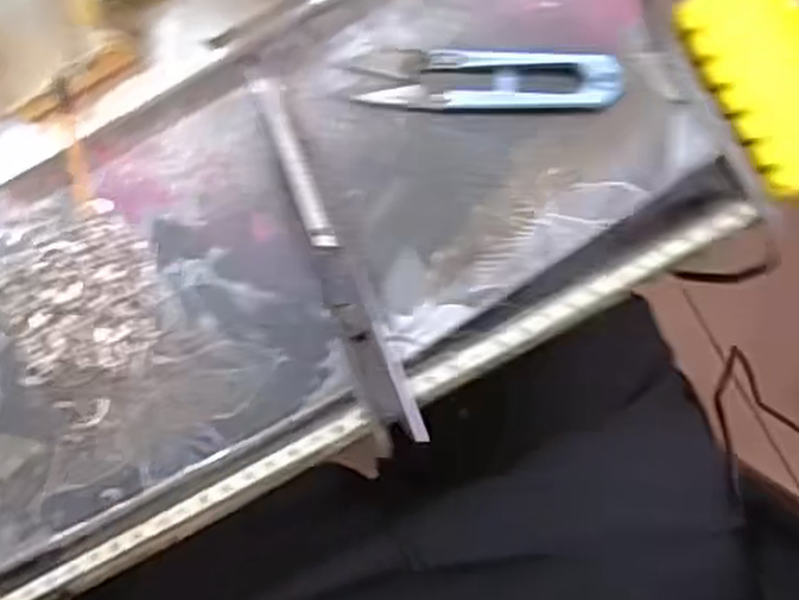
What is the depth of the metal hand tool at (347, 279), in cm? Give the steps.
Edges: (257, 68), (402, 432)
True span parallel to the image plane ≈ 15.0 cm
Apparent span = √((402 - 257)² + (432 - 68)²) = 392 px
Focal length ≈ 890 px
Depth = focal length · true span / apparent span = 890 · 15.0 / 392 = 34.1 cm
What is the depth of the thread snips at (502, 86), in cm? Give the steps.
Edges: (355, 77), (625, 77)
True span parallel to the image plane ≈ 10.3 cm
Apparent span = 625 - 355 = 270 px
Depth = focal length · true span / apparent span = 890 · 10.3 / 270 = 34.0 cm
